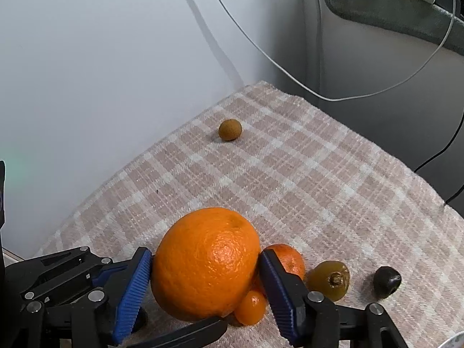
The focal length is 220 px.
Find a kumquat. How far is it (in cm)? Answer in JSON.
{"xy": [252, 308], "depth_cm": 13.6}
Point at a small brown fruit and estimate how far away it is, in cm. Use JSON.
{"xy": [230, 129], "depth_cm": 24.5}
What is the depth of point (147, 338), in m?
0.150
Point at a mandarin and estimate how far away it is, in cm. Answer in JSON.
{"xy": [288, 261], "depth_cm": 13.8}
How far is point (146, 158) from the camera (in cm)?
27.0
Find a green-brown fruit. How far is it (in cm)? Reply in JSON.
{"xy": [328, 279], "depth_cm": 12.6}
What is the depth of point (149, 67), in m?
0.217
